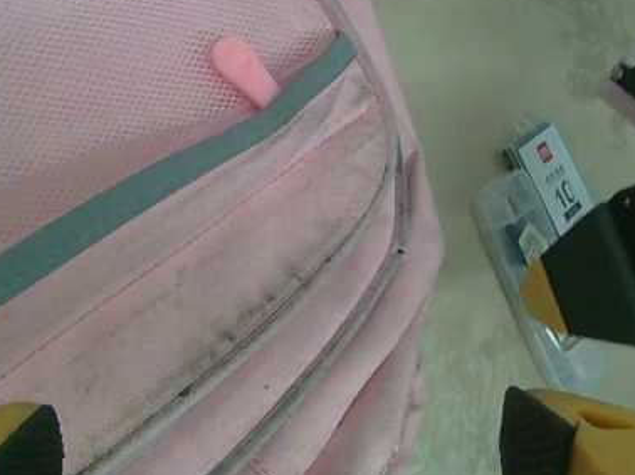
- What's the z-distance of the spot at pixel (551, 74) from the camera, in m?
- approx. 0.455 metres
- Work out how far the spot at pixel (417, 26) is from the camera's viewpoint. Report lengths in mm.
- approx. 383 millimetres
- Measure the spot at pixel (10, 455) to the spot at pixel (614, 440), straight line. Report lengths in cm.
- approx. 7.0 centimetres
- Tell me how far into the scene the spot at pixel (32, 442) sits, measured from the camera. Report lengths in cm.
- approx. 8.5 centimetres
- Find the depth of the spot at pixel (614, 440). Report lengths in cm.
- approx. 7.8 centimetres
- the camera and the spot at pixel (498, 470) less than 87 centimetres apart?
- yes
